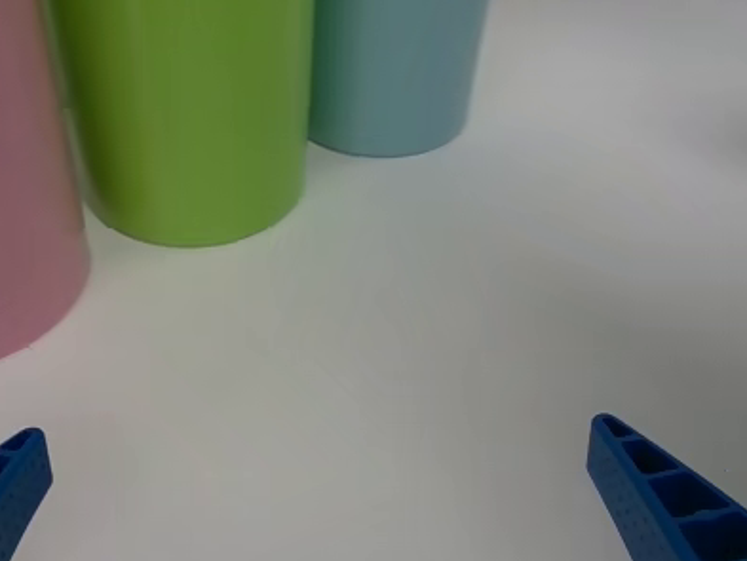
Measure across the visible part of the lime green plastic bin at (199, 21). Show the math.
Actual span ≈ 13.7 cm
Edge pixels: (56, 21), (310, 21)
Span in the image = 310 - 56 = 254 px
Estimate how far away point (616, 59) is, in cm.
68.8
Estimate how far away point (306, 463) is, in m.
0.349
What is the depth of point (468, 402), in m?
0.378
